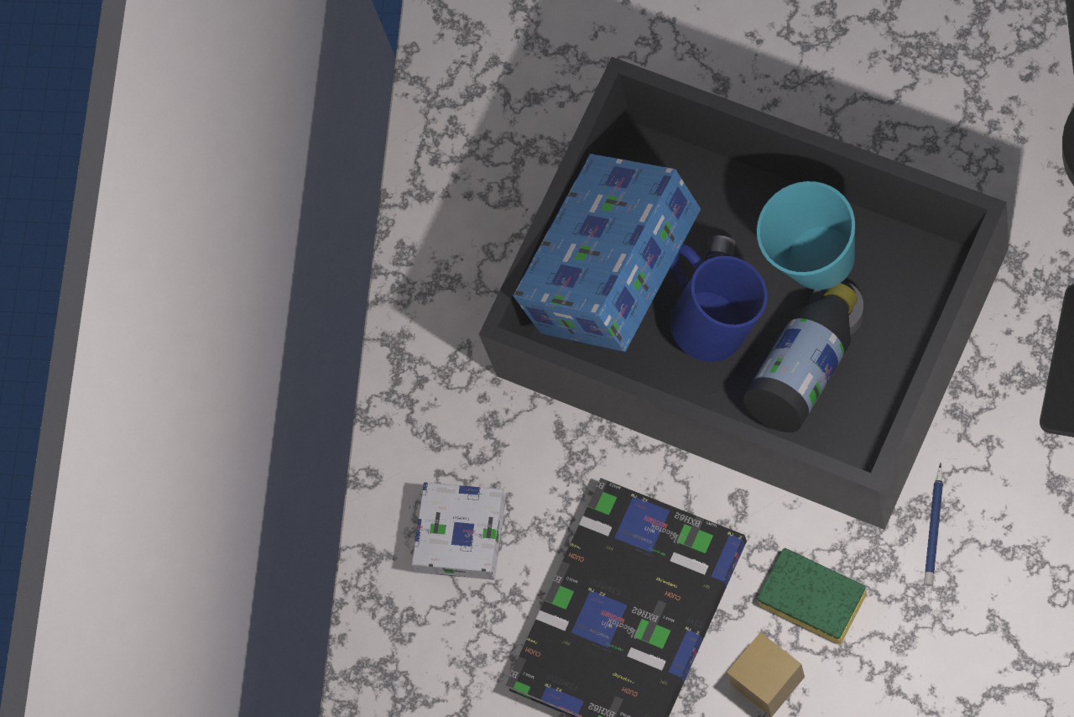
distance from camera to the bottle at pixel (802, 361)?
a. 0.7 metres
b. 1.6 metres
c. 0.3 metres
d. 3.4 metres

d

Please report the distance between the lens and the mug at pixel (716, 305).
a. 3.5 metres
b. 4.9 metres
c. 6.9 metres
d. 9.7 metres

a

Camera distance of the box at pixel (459, 531)?
a. 7.3 metres
b. 10.7 metres
c. 3.4 metres
d. 5.0 metres

c

Say whether the cube at pixel (765, 674) is located less than 7 metres from the camera that shot this.
a. No
b. Yes

b

Distance of the cube at pixel (765, 674) relative to the bottle at pixel (802, 361)?
a. 0.3 metres
b. 0.2 metres
c. 0.1 metres

a

